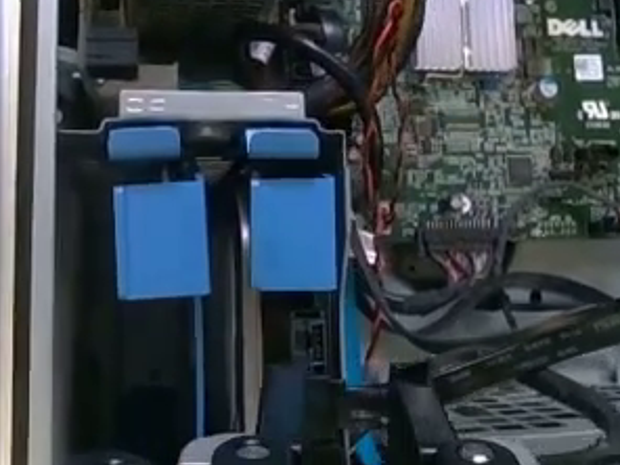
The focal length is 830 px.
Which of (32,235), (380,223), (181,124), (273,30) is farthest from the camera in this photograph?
(380,223)

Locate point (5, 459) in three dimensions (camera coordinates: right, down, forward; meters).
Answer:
(-0.119, 0.088, 0.328)

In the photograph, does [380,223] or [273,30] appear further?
[380,223]

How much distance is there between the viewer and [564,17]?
0.361m

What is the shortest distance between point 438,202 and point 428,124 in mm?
32

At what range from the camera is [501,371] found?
0.697 feet

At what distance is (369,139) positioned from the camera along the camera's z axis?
0.875ft

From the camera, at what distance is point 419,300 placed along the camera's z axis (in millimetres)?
335

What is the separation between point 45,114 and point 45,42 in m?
0.016

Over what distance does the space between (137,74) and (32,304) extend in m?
0.072

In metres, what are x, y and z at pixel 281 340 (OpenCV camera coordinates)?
(-0.007, 0.025, 0.201)

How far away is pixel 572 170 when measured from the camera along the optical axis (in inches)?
14.10

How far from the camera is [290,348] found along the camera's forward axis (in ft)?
0.659

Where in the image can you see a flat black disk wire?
(551, 336)

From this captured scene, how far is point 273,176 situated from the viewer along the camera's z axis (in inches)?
7.78

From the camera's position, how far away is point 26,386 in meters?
0.174

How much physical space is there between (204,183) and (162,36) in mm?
134
